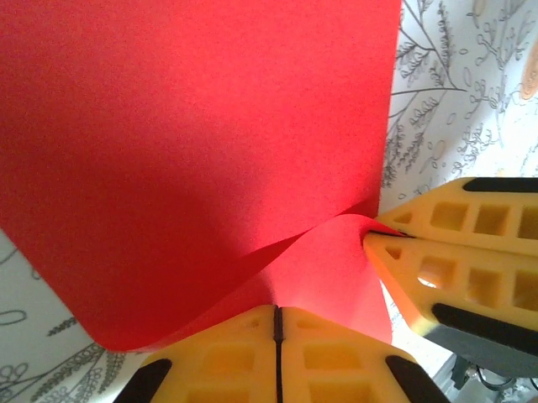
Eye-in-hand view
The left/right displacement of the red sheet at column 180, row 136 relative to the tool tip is 2.1 cm left.
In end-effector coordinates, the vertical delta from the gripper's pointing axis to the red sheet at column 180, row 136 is 5.4 cm up.
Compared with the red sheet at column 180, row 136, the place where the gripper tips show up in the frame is lower.
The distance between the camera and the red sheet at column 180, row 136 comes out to 6.8 cm.
